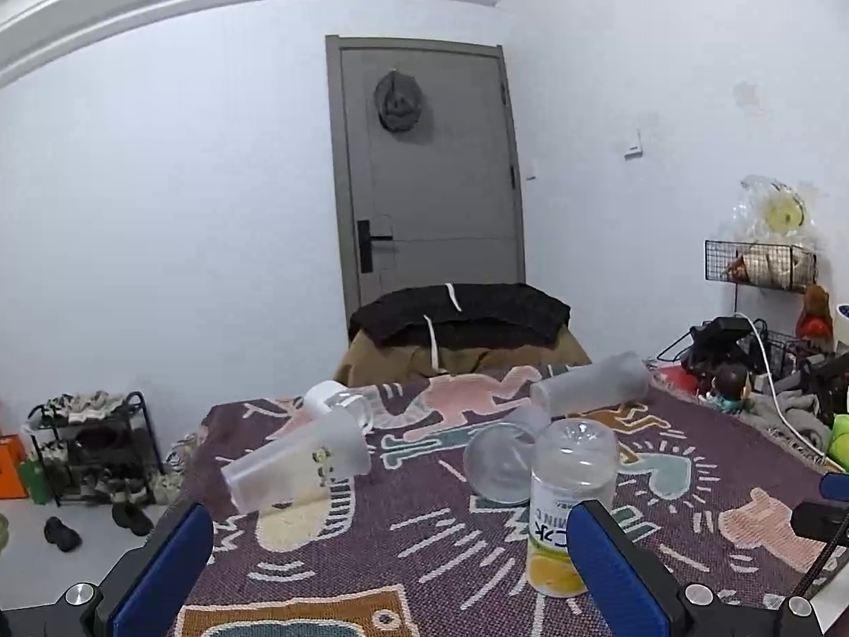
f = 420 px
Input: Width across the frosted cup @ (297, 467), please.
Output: 2.8 in
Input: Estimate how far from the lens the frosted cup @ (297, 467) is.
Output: 16.9 in
